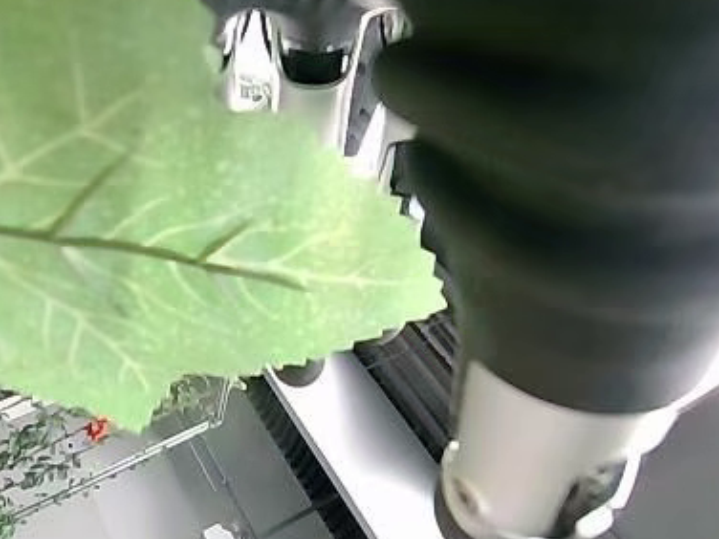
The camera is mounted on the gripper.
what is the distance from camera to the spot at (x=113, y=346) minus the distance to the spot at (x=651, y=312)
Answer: The depth gap between the spot at (x=651, y=312) and the farther spot at (x=113, y=346) is 2.7 cm.
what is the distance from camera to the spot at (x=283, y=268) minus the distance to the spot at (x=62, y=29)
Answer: The depth gap between the spot at (x=62, y=29) and the farther spot at (x=283, y=268) is 2.1 cm.
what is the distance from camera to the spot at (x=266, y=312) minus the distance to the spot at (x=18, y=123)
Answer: The depth gap between the spot at (x=18, y=123) and the farther spot at (x=266, y=312) is 2.1 cm.
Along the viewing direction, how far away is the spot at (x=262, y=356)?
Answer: The depth of the spot at (x=262, y=356) is 10.2 cm.
